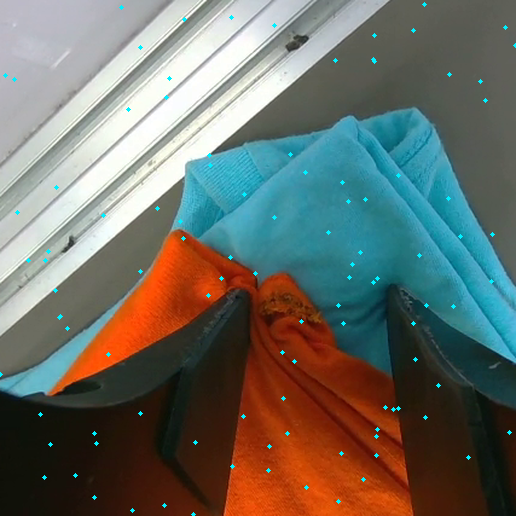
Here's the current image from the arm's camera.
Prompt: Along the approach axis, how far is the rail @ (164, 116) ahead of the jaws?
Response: 6.7 cm

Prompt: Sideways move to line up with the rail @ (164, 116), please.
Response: left 5.8 cm

